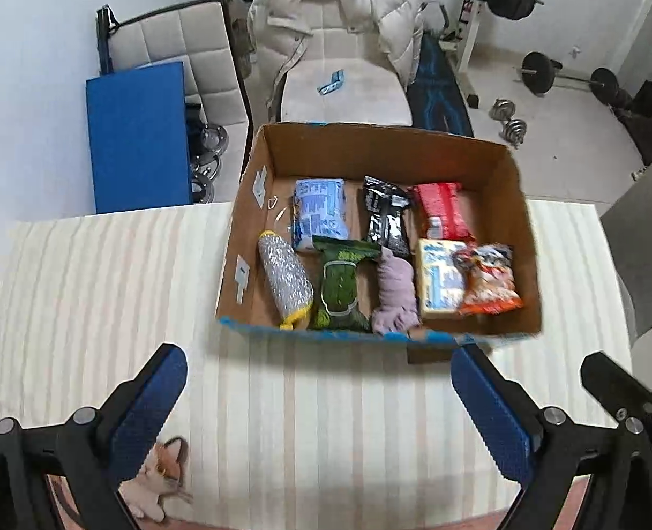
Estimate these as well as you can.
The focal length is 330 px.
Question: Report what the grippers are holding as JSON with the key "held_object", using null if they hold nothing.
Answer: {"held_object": null}

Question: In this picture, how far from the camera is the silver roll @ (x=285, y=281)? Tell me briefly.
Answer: Maybe 37.8 cm.

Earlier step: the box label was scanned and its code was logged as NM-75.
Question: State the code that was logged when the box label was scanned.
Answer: The code is NM-75.

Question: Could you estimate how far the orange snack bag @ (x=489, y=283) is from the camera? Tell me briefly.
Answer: Looks like 33.7 cm.

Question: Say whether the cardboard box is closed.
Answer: No, the cardboard box is open.

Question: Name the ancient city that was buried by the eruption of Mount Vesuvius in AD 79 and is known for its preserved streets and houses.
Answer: The city was Pompeii.

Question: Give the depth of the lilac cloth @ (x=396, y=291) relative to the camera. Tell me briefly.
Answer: It's about 37.3 cm away.

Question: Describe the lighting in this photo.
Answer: The scene is brightly and fairly evenly lit.

